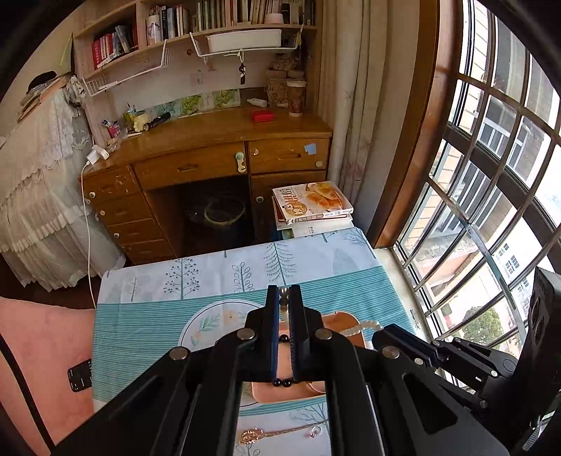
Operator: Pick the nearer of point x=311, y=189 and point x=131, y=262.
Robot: Point x=311, y=189
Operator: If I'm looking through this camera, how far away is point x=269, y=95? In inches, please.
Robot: 38.7 in
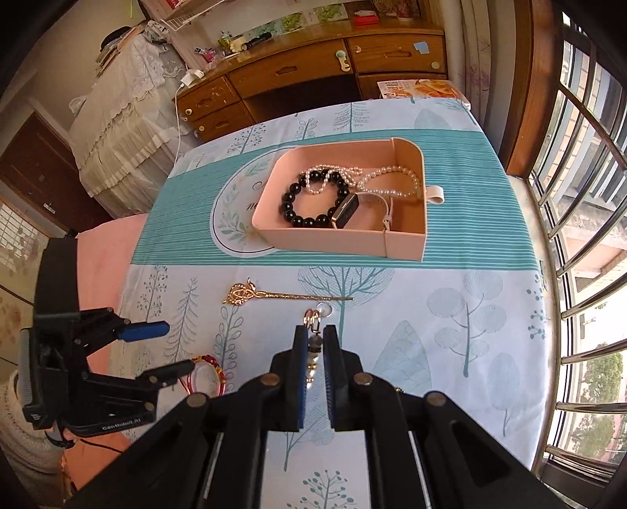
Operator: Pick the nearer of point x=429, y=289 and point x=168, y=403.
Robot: Point x=429, y=289
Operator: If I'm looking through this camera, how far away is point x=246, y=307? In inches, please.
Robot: 10.4 in
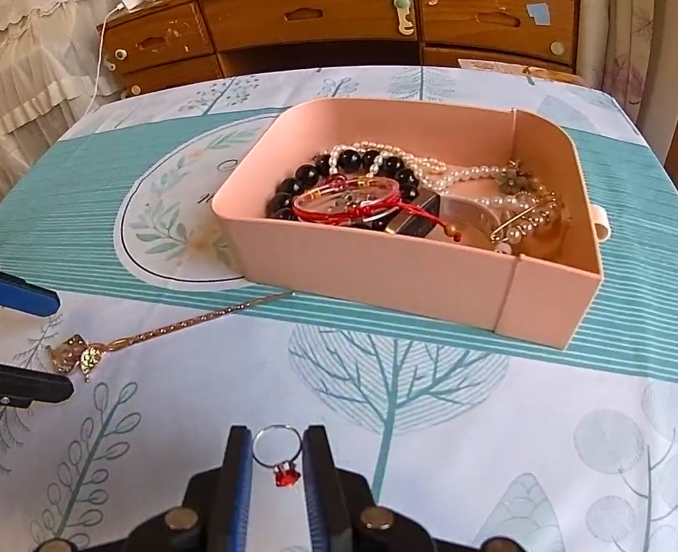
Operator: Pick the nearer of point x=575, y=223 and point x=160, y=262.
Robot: Point x=575, y=223
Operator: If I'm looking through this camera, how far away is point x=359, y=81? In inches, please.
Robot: 15.3 in
